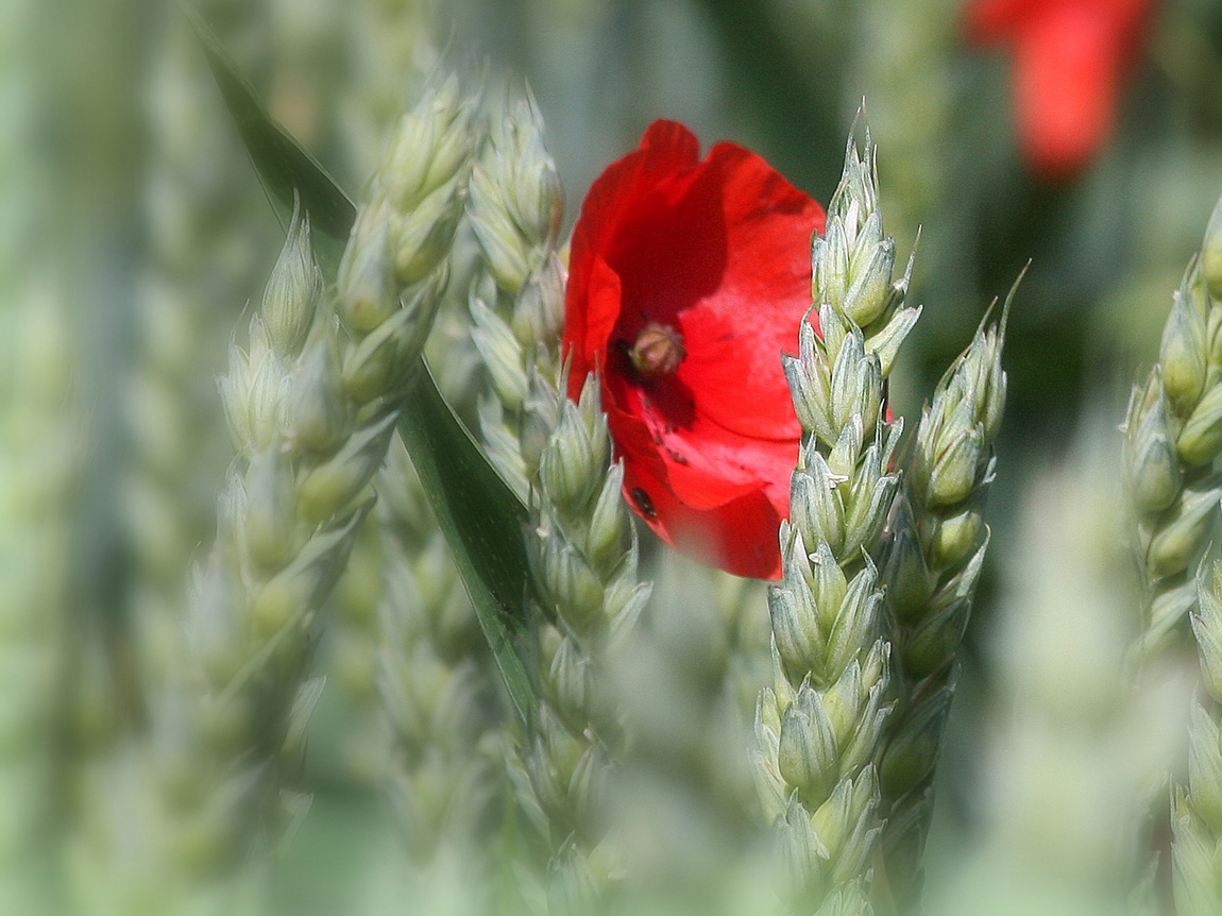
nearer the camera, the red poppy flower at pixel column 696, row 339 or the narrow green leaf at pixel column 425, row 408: The narrow green leaf.
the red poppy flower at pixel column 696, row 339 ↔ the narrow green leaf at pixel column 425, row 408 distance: 8 centimetres.
